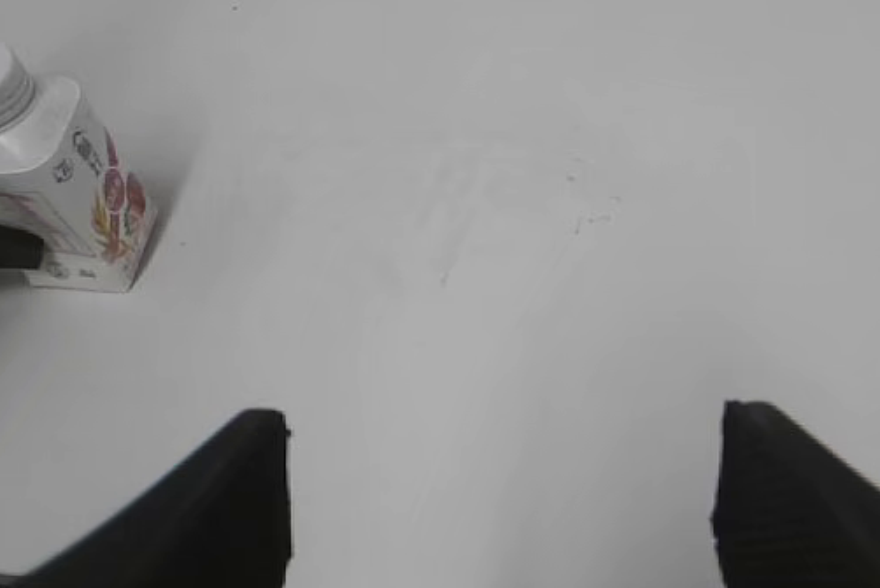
How far is the bottle at (74, 193) from the end of the gripper fingers? Roughly is fine. -> 335 mm
